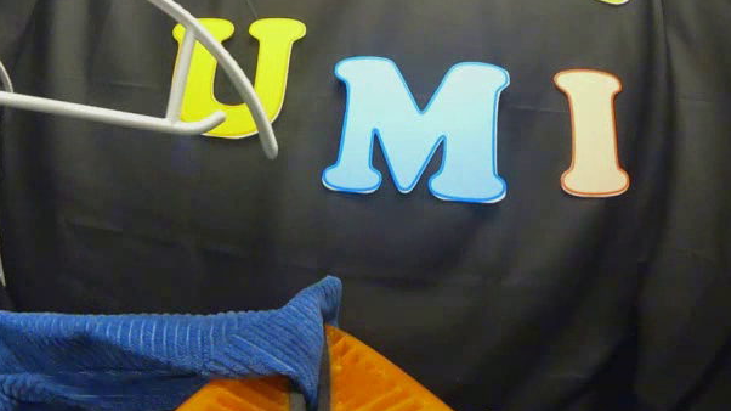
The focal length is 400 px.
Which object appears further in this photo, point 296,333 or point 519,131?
point 519,131

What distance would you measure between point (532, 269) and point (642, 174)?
1.173 feet

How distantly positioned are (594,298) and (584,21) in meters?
0.716

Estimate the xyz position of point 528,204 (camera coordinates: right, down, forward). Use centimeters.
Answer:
(33.3, 0.8, 74.9)

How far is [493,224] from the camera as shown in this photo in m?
0.756

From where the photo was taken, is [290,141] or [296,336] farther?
[290,141]

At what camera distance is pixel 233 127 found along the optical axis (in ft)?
2.516

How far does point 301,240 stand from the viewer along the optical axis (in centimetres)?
78.5

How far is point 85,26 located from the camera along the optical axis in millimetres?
713

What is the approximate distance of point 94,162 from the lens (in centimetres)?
76.1

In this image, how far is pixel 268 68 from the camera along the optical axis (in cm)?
77.8

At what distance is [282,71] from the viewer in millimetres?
777

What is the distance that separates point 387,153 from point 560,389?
807 mm

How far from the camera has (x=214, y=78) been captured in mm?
770

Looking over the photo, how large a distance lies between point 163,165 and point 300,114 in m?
0.331

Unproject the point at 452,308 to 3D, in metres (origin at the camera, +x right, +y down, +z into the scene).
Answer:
(0.183, 0.243, 0.773)

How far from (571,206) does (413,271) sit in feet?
1.191

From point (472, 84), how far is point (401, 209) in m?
0.324

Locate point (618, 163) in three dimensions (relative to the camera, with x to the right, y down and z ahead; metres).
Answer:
(0.567, -0.078, 0.733)

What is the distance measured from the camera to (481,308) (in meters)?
0.770

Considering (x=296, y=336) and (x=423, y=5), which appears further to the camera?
(x=423, y=5)
